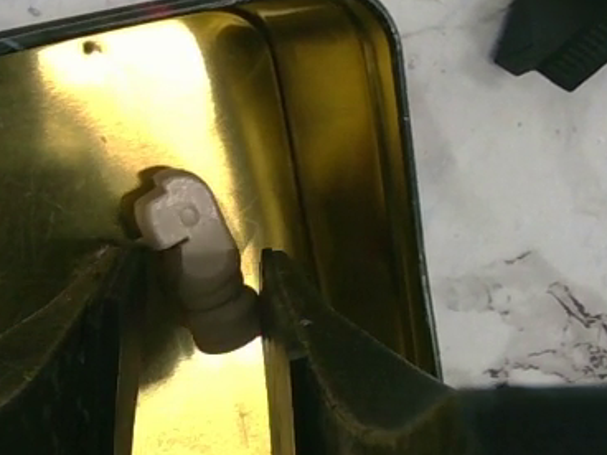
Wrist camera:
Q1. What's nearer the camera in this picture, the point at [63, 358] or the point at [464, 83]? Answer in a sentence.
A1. From the camera's viewpoint, the closer of the point at [63, 358] and the point at [464, 83] is the point at [63, 358].

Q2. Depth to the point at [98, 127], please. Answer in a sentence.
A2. The camera sees the point at [98, 127] at a depth of 14.5 cm.

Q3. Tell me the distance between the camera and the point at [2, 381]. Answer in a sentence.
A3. From the lens, the point at [2, 381] is about 7.8 cm away.

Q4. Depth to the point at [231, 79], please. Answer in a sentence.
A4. From the lens, the point at [231, 79] is about 15.5 cm away.

